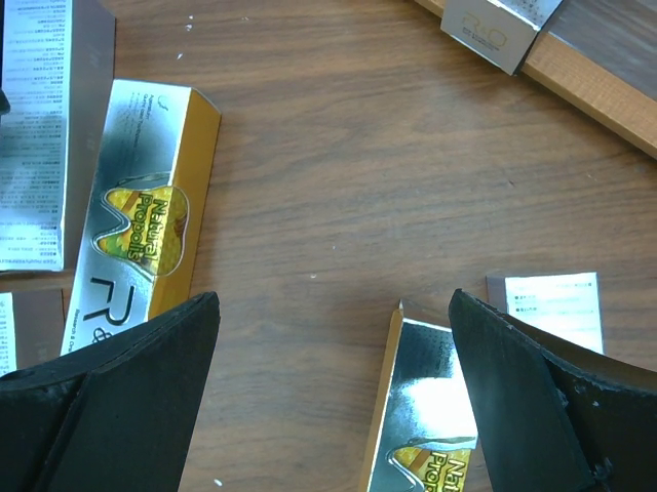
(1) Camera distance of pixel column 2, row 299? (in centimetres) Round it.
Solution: 22 cm
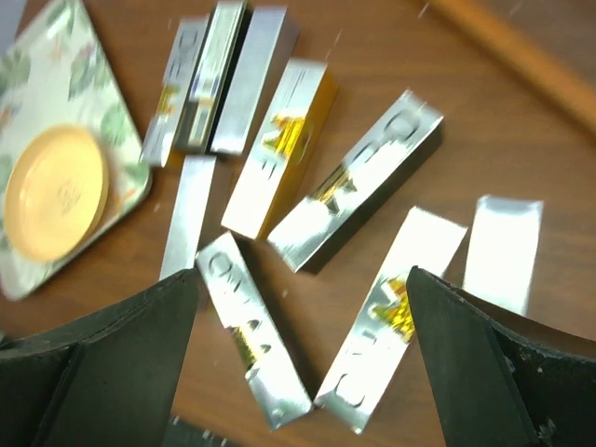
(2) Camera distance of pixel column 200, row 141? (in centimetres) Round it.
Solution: 41 cm
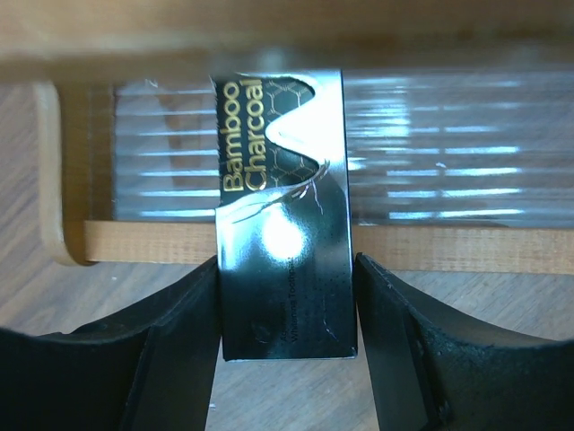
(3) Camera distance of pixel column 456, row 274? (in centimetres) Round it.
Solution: 18 cm
